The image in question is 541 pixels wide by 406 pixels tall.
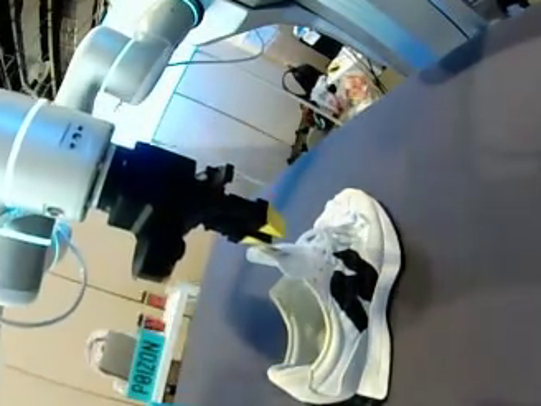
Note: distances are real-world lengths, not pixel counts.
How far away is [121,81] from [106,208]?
0.40 meters

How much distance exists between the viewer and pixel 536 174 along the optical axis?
0.880 feet

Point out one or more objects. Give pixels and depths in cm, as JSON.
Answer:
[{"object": "sneaker", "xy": [345, 311], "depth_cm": 33.8}]

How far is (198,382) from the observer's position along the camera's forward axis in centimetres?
88.0

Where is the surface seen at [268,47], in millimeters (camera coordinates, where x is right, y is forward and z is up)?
(-41, 2992, 1450)

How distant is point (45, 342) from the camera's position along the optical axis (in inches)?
76.92

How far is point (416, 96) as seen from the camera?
50.9 centimetres

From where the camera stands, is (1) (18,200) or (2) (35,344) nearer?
(1) (18,200)

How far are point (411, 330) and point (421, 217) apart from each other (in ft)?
0.46

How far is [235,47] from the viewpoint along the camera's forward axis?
9.770ft

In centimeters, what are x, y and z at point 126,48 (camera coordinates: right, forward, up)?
(-27.0, 58.1, 30.7)

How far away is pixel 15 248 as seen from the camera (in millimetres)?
329

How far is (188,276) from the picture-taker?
2.34 meters

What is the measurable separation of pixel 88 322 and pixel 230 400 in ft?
6.32

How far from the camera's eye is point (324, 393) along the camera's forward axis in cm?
30.9

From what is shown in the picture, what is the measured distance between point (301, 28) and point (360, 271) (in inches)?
106.11

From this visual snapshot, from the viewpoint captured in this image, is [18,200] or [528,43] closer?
[18,200]

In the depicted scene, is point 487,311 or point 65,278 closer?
point 487,311
